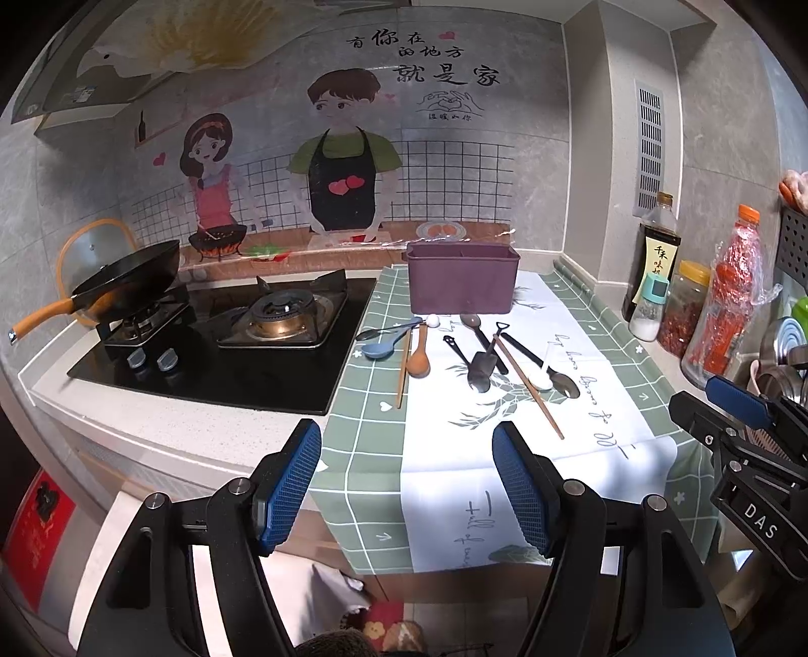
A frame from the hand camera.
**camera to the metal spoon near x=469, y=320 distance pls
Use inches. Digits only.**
20.2

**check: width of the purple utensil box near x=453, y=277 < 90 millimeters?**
no

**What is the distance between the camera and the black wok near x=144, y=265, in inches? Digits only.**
17.7

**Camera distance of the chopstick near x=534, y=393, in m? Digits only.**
0.351

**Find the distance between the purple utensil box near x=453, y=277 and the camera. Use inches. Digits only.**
19.7

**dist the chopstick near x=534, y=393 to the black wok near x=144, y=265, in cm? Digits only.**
72.3

